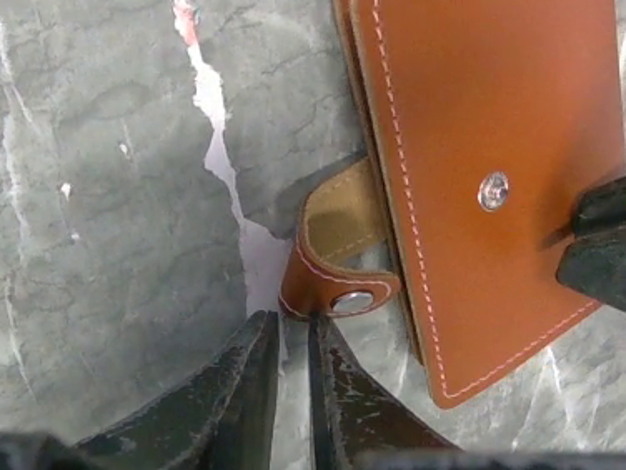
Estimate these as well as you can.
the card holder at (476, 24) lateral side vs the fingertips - Right.
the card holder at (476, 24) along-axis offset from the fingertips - 4 cm.
